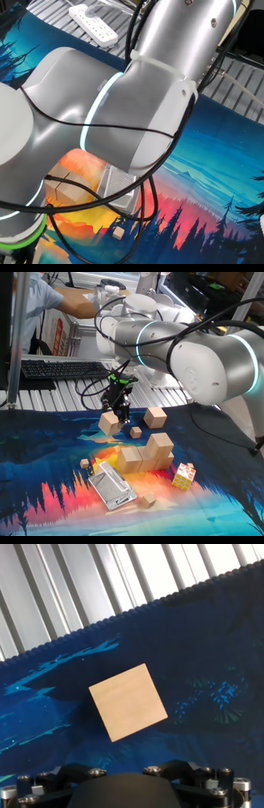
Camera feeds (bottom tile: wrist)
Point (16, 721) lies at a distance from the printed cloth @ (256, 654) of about 29.6cm.
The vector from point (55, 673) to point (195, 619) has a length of 17.9cm.
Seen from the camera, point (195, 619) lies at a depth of 40.1cm.
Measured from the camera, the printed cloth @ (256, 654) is 40.5cm away.
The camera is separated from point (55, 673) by 38.6cm.
